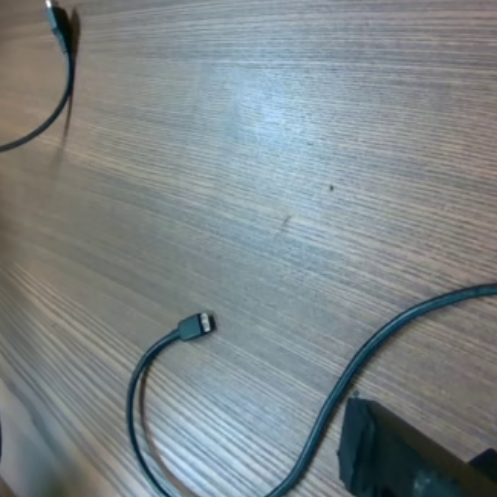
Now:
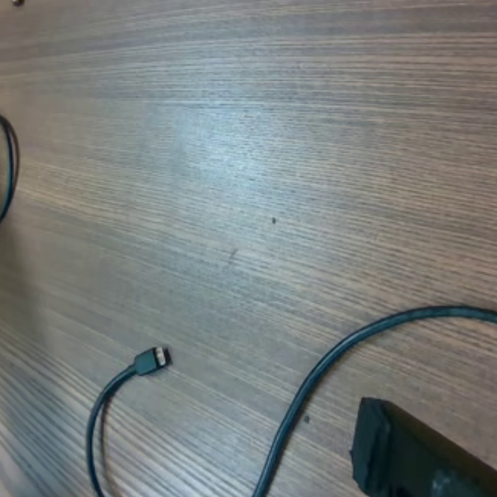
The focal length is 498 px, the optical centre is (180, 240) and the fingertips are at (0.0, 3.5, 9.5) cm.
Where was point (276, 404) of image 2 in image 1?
[324, 376]
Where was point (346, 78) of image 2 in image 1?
[420, 36]
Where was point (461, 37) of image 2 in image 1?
out of view
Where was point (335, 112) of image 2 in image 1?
[406, 73]
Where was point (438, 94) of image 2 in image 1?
out of view
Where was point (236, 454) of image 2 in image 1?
[279, 424]
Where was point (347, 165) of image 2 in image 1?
[416, 131]
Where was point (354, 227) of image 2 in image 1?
[419, 196]
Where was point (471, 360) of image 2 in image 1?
out of view
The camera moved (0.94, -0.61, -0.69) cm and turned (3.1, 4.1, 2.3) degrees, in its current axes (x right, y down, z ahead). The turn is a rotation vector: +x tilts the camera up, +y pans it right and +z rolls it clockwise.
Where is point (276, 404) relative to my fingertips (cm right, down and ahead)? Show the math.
Same point in image 1: (324, 376)
Lens distortion: small
Without the rotation = (324, 376) rotated by (-3.1, -4.1, -2.3) degrees = (294, 397)
Disparity in x = 294 - 276 = 18 px
Pixels from centre = 294 - 180 = 114 px
Depth = (focal length * move right - pixels from centre * move ahead) / disparity = (498 * 0.94 - 114 * (-0.69)) / 18 = (468.12 - (-78.66)) / 18 = 546.78 / 18 = 30.4 cm
Right of the camera = (x - centre x) * depth / focal length = (276 - 180) * 30.4 / 498 = 5.9 cm
Down from the camera = (y - centre y) * depth / focal length = (404 - 240) * 30.4 / 498 = 10.0 cm
From the fingertips = (right, down, depth) - fingertips = (5.9, 10.0, 30.4) - (0.0, 3.5, 9.5) = (5.9, 6.5, 20.9) cm
Between the fingers? no
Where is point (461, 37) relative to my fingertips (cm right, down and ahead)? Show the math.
Same point in image 1: out of view, so can't triangulate
Depth ≈ 25.2 cm
Right of the camera ≈ 14.4 cm
Down from the camera ≈ -10.4 cm
From the fingertips = (right, down, depth) - fingertips = (14.4, -10.4, 25.2) - (0.0, 3.5, 9.5) = (14.4, -13.9, 15.7) cm
Between the fingers? no
